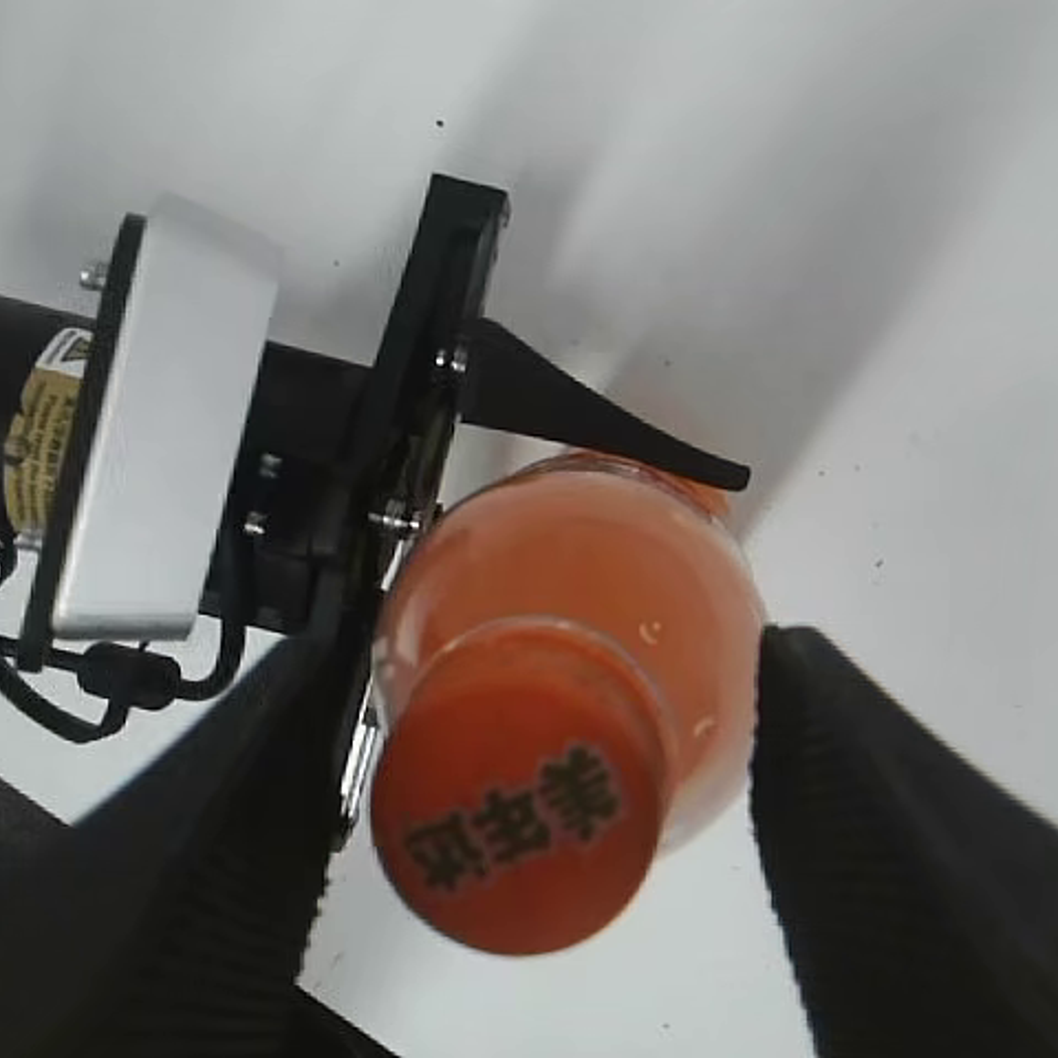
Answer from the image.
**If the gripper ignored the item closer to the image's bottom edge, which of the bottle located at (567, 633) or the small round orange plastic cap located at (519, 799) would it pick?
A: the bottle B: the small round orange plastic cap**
A: the bottle

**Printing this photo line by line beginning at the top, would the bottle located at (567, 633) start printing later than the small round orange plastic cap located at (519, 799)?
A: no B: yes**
A: no

